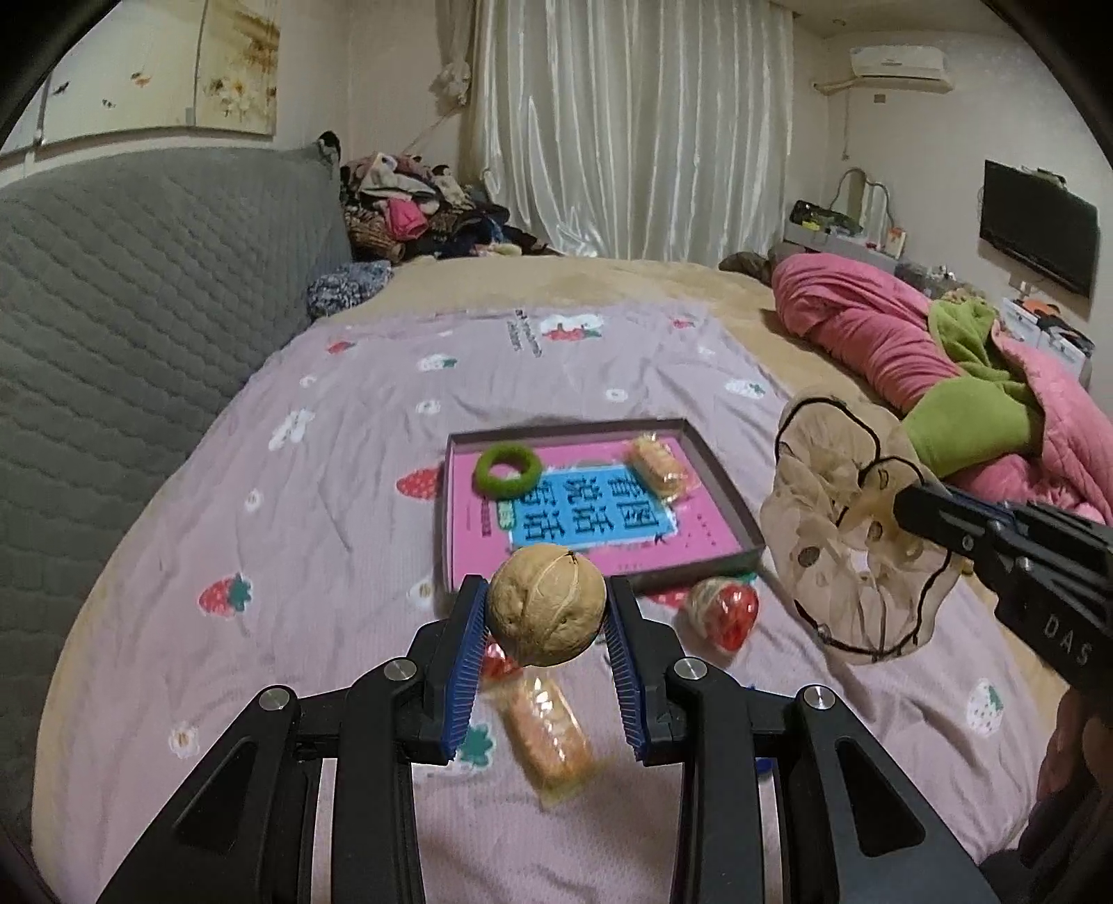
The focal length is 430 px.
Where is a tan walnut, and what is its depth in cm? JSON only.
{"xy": [547, 606], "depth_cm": 10.4}
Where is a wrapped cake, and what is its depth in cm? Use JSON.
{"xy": [658, 466], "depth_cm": 47.0}
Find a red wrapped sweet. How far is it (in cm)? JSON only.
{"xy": [724, 612], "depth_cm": 30.1}
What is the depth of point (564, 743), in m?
0.24
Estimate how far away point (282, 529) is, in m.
0.41
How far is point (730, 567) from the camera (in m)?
0.38
